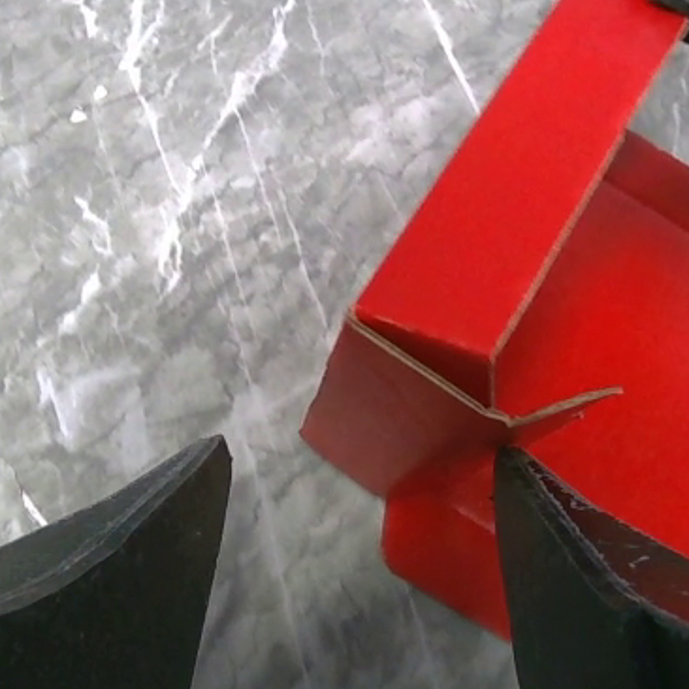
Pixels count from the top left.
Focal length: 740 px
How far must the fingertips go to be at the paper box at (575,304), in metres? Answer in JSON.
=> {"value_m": 0.09}
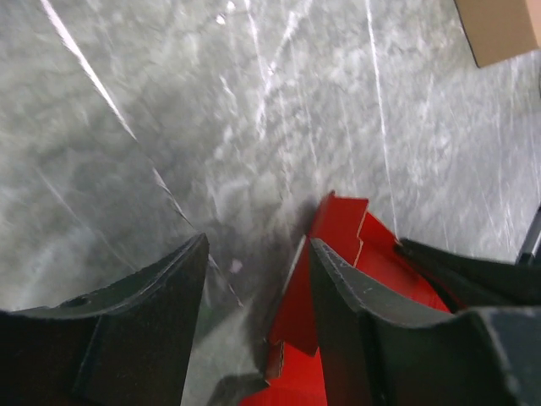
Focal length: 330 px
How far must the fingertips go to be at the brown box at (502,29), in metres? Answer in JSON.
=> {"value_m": 0.33}
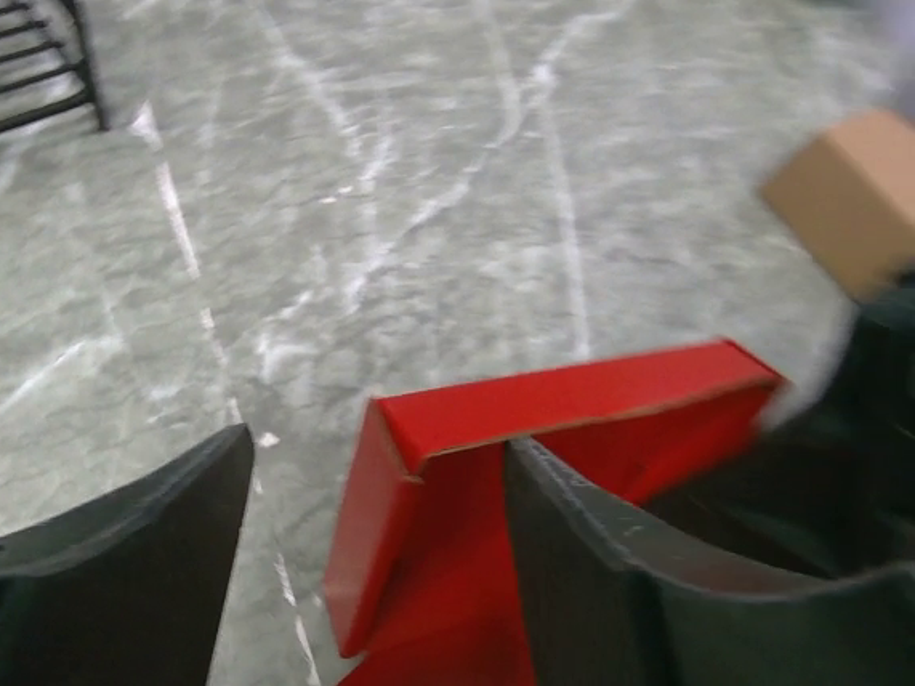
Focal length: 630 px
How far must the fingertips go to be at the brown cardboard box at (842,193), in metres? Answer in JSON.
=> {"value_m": 0.33}
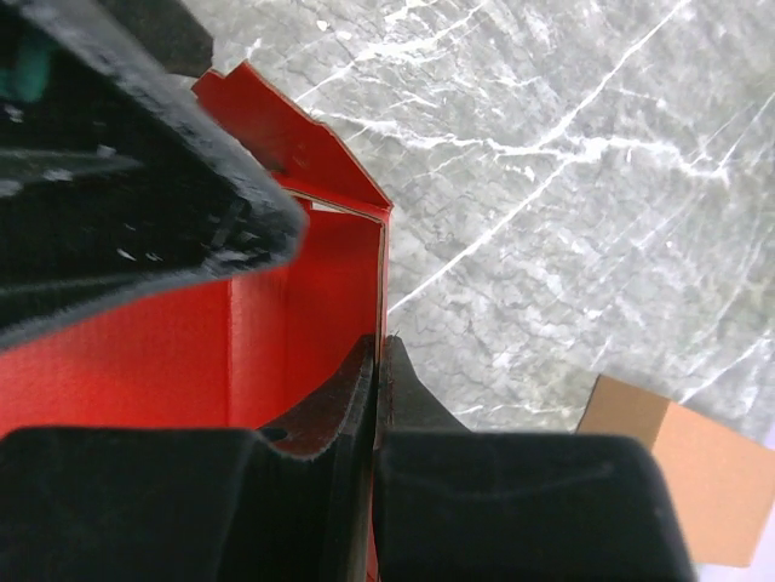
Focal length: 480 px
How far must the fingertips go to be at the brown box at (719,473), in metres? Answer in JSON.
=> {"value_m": 0.29}
